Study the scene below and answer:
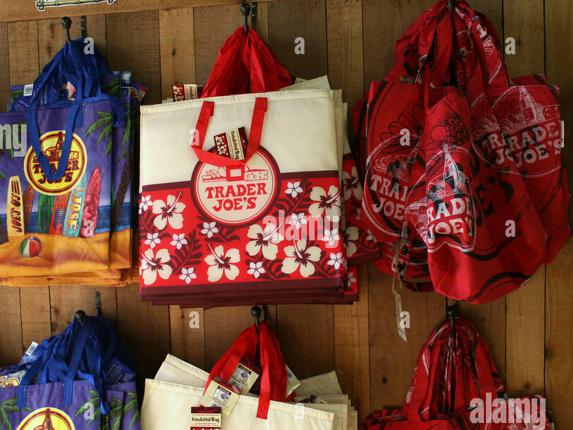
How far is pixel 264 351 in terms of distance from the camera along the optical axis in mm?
1527

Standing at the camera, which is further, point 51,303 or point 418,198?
point 51,303

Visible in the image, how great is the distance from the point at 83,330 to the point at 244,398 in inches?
19.7

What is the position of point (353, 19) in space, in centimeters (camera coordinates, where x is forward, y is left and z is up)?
(165, -18, 52)

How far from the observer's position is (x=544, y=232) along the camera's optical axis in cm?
133

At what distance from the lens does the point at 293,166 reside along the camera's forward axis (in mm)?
1437

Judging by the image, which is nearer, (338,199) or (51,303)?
(338,199)

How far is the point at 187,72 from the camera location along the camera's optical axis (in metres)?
1.71

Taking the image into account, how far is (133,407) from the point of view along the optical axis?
1.52m

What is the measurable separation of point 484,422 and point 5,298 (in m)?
1.42

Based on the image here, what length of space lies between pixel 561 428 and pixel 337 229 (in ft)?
2.74

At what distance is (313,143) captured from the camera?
144cm

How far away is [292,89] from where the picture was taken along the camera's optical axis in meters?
1.50

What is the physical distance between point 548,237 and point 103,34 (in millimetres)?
1320

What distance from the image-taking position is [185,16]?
1716 mm

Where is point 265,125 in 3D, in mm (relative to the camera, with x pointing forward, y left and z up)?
(1465, 51, 214)

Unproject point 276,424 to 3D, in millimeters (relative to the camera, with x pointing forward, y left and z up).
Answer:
(1438, 25, -517)

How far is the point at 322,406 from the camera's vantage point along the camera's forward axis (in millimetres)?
1478

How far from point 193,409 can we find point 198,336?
260 mm

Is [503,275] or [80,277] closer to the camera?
[503,275]

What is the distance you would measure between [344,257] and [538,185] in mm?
479
